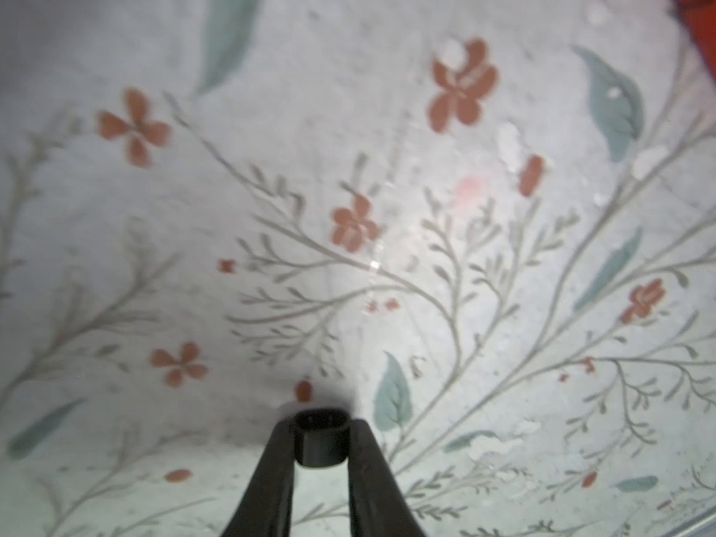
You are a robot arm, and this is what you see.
What is the direct line distance between the flowered table cover at 153,233 and the spot at 376,191?
A. 53 mm
B. 37 mm
A. 53 mm
How far off is the flowered table cover at 153,233 from whoever took this picture?
A. 65 mm
B. 129 mm
A. 65 mm
Estimate depth: the small black cap at 319,449.
A. 87 mm
B. 50 mm
C. 151 mm
D. 262 mm
A. 87 mm
Measured from the camera, is the spot at 71,304 farther than the spot at 528,387?
A. No
B. Yes
A. No
From the spot at 71,304, how far is the small black cap at 319,449?
A. 74 mm
B. 34 mm
A. 74 mm
Give me the depth of the spot at 376,191.
A. 75 mm
B. 38 mm
A. 75 mm
What is the distance between the spot at 373,199 and the spot at 545,158, measured point to point?
A. 26 mm
B. 46 mm
B. 46 mm
